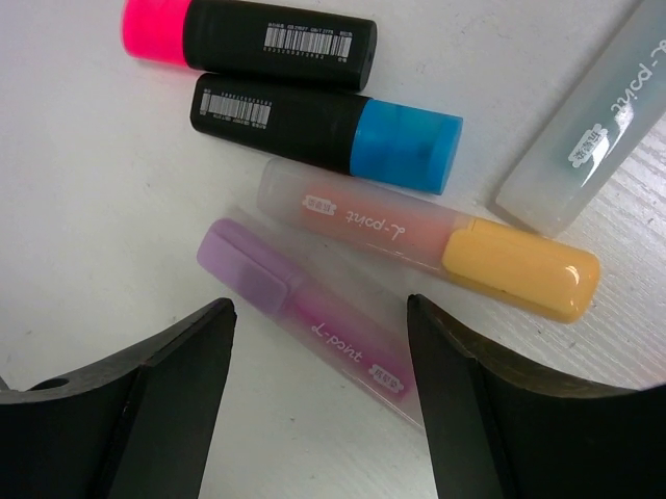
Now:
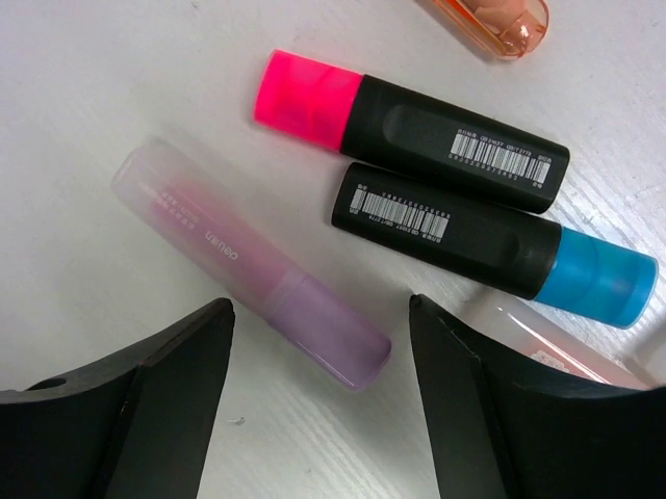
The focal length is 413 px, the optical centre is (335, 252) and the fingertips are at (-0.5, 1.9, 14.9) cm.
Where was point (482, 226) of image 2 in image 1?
[297, 107]
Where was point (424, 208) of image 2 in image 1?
[251, 100]
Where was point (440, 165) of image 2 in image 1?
[258, 59]
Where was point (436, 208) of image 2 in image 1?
[261, 98]
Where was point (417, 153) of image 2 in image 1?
[237, 52]
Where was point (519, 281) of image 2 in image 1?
[332, 155]
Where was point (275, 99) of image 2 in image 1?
[135, 31]
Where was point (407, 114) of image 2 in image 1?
[225, 20]
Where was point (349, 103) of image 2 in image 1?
[182, 19]
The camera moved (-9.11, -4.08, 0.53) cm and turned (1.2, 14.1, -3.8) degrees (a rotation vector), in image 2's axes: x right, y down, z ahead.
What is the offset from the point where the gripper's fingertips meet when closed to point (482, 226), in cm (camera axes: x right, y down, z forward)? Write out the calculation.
Match in image 1: (297, 107)
Lens distortion: small
Corrected for the turn = (297, 107) rotated by (-1.2, -14.1, 3.8) degrees = (201, 104)
Shift in x = 201 - 482 = -281 px
Pixels from centre = 201 - 335 = -134 px
Depth = (focal length * move right - pixels from centre * move ahead) / shift = (413 * (-9.11) - (-134) * 0.53) / (-281) = (-3762.43 - (-71.02)) / (-281) = -3691.41 / (-281) = 13.1 cm
Right of the camera = (x - centre x) * depth / focal length = (482 - 335) * 13.1 / 413 = 4.7 cm
Down from the camera = (y - centre y) * depth / focal length = (226 - 252) * 13.1 / 413 = -0.8 cm
From the fingertips = (right, down, depth) - fingertips = (4.7, -0.8, 13.1) - (-0.5, 1.9, 14.9) = (5.2, -2.7, -1.8) cm
Would closing now pinch that exact spot? no
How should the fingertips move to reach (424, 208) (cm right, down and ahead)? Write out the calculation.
Match in image 1: (251, 100)
Lens distortion: small
Corrected for the turn = (251, 100) rotated by (-1.2, -14.1, 3.8) degrees = (150, 89)
Shift in x = 150 - 424 = -274 px
Pixels from centre = 150 - 335 = -185 px
Depth = (focal length * move right - pixels from centre * move ahead) / shift = (413 * (-9.11) - (-185) * 0.53) / (-274) = (-3762.43 - (-98.05)) / (-274) = -3664.38 / (-274) = 13.4 cm
Right of the camera = (x - centre x) * depth / focal length = (424 - 335) * 13.4 / 413 = 2.9 cm
Down from the camera = (y - centre y) * depth / focal length = (208 - 252) * 13.4 / 413 = -1.4 cm
From the fingertips = (right, down, depth) - fingertips = (2.9, -1.4, 13.4) - (-0.5, 1.9, 14.9) = (3.4, -3.3, -1.5) cm
Would closing now pinch that exact spot? no
